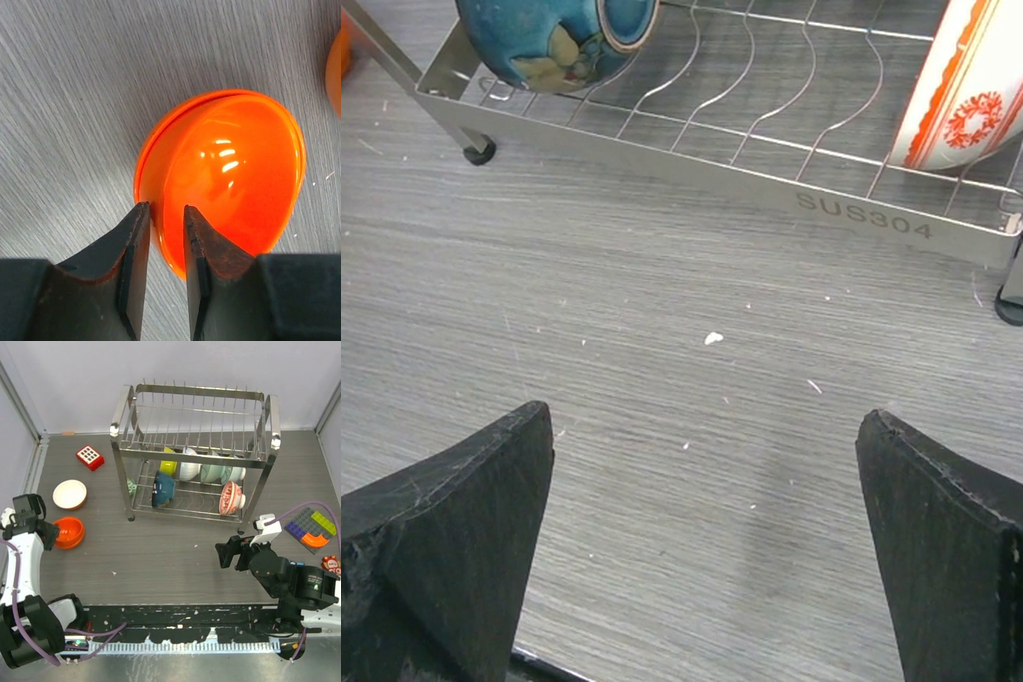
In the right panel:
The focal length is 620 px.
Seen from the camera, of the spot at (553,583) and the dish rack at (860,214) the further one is the spot at (553,583).
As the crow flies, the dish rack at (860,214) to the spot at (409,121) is 39.5 cm.
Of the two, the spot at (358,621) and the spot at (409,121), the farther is the spot at (409,121).
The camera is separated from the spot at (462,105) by 37.7 cm.
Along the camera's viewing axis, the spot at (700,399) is 34.1 cm out.
